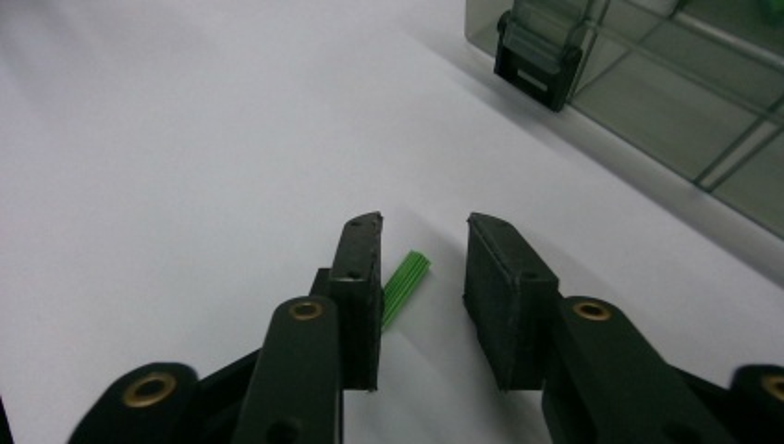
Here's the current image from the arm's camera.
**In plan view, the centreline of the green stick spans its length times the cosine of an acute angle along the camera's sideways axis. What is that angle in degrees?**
54

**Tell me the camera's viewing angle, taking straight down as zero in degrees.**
28

